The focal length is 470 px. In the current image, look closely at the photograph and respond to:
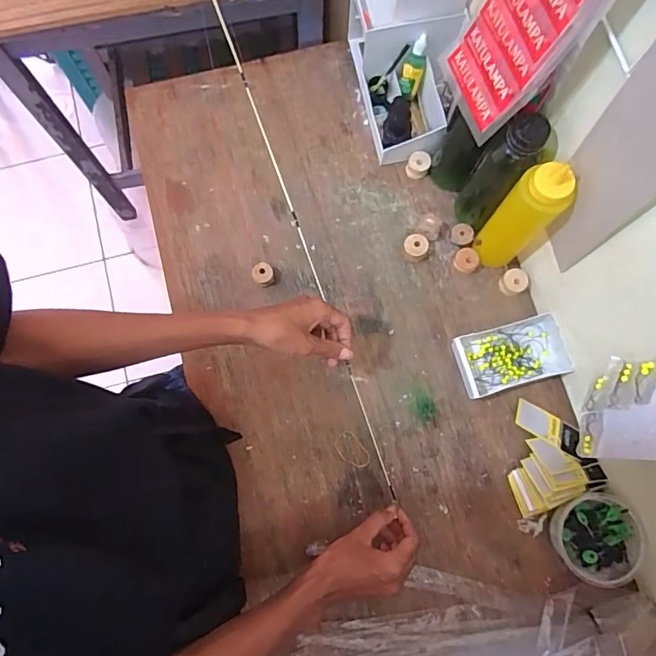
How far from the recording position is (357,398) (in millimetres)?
636

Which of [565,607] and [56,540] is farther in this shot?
[565,607]

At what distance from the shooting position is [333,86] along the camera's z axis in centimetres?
76.5

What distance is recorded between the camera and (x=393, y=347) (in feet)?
2.16

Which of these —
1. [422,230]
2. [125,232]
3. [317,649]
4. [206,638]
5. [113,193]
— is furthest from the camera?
[125,232]

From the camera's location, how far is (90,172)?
103.3 cm

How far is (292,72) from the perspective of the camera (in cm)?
75.9

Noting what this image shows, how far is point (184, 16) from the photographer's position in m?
0.73

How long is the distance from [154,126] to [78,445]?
574mm

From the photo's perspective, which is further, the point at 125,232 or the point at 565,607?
the point at 125,232

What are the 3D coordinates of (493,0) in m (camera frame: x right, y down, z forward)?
(0.163, -0.324, 0.496)

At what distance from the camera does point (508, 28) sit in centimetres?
49.2

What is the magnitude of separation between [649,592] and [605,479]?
13.5cm

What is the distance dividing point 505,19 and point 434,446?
482 mm

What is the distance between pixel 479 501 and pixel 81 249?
4.351 ft

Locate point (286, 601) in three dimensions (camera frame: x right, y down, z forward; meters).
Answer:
(-0.042, 0.276, 0.462)

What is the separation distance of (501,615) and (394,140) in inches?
25.06

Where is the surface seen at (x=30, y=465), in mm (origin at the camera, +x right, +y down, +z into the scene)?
(-181, 84, 278)

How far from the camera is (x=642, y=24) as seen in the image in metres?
0.43

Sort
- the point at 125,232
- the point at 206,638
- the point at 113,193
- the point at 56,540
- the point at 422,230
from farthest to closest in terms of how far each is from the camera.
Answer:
1. the point at 125,232
2. the point at 113,193
3. the point at 422,230
4. the point at 206,638
5. the point at 56,540

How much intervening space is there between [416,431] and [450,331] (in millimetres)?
148

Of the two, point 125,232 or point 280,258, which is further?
point 125,232

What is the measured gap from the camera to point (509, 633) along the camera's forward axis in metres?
0.56
